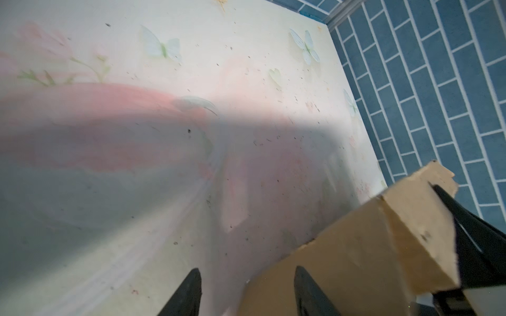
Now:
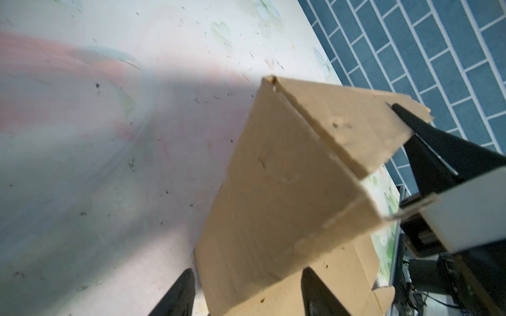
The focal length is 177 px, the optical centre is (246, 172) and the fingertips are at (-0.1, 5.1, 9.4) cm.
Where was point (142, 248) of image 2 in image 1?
[212, 276]
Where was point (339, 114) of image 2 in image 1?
[420, 223]
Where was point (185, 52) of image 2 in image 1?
[249, 98]
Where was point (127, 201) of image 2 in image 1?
[204, 233]
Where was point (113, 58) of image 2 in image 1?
[200, 106]
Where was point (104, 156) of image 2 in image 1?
[191, 194]
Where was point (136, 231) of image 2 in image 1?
[209, 260]
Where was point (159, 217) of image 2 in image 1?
[224, 248]
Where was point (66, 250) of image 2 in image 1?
[164, 274]
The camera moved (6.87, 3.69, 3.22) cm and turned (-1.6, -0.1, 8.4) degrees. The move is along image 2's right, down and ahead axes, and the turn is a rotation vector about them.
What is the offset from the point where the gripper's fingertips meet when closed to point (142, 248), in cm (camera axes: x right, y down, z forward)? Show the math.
Same point in image 1: (212, 276)
Lens distortion: small
Corrected for the turn = (212, 276) rotated by (1.6, 0.1, -8.4) degrees = (228, 273)
Disparity in x = 228 - 142 = 86 px
Pixels from centre = 228 - 246 = -18 px
Depth = (focal length * move right - pixels from centre * move ahead) / disparity = (177 * 6.87 - (-18) * 3.22) / 86 = (1215.99 - (-57.96)) / 86 = 1273.95 / 86 = 14.8 cm
Right of the camera ~ -8.6 cm
Down from the camera ~ 5.9 cm
From the fingertips = (right, down, depth) - fingertips = (-8.6, 5.9, 14.8) - (-0.1, 5.1, 9.4) = (-8.5, 0.8, 5.4) cm
Is that point where the fingertips would close? no
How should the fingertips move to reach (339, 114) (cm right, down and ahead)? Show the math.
Same point in image 1: (420, 223)
Lens distortion: small
Corrected for the turn = (420, 223) rotated by (1.6, 0.1, -8.4) degrees = (425, 192)
Disparity in x = 425 - 339 = 86 px
Pixels from centre = 425 - 246 = 179 px
Depth = (focal length * move right - pixels from centre * move ahead) / disparity = (177 * 6.87 - 179 * 3.22) / 86 = (1215.99 - 576.38) / 86 = 639.61 / 86 = 7.4 cm
Right of the camera ~ 4.0 cm
Down from the camera ~ -2.3 cm
From the fingertips = (right, down, depth) - fingertips = (4.0, -2.3, 7.4) - (-0.1, 5.1, 9.4) = (4.1, -7.4, -2.0) cm
Is that point where the fingertips would close? no
